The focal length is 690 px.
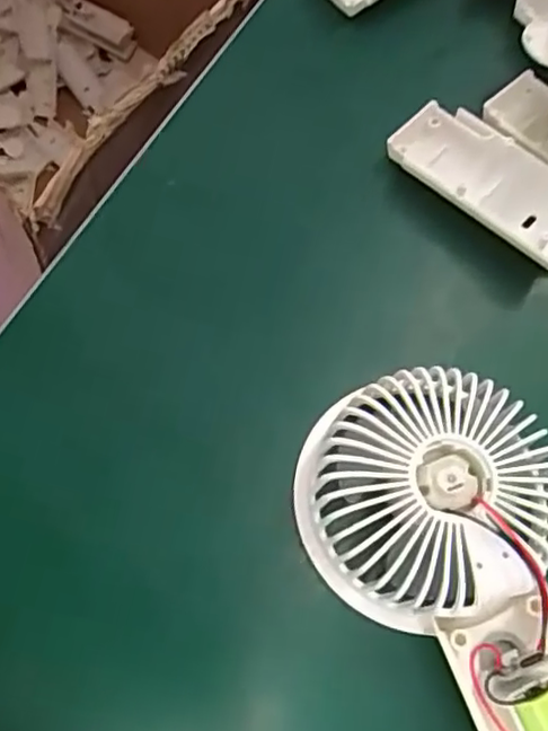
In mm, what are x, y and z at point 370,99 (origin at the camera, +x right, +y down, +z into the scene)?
(44, -121, 314)

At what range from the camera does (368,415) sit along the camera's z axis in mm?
228

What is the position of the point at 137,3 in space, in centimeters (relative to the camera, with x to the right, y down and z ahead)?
(-16.5, -43.6, 81.8)

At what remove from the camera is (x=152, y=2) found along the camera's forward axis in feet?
2.608

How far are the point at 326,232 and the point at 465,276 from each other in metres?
0.066

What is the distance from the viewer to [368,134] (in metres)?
0.312

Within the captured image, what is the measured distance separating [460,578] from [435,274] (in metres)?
0.143

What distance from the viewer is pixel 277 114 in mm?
323

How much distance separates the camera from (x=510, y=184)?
30.2cm

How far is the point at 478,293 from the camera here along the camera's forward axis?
303 millimetres

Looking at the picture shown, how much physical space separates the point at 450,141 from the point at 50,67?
74.1cm

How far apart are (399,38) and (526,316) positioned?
148 mm

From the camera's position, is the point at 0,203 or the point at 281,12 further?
the point at 0,203

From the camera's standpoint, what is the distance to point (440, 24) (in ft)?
1.116

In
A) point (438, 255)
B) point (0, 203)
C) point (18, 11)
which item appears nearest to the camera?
point (438, 255)

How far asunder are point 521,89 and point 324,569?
0.236 meters

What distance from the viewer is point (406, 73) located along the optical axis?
1.060 ft

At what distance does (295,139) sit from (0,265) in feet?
1.102

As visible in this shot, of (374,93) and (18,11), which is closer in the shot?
(374,93)

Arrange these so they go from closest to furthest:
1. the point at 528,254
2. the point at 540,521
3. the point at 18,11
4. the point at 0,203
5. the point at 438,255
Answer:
the point at 540,521 → the point at 528,254 → the point at 438,255 → the point at 0,203 → the point at 18,11

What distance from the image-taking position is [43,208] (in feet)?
1.297

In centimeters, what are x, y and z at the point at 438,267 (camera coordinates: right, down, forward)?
(7.3, -4.4, 31.2)
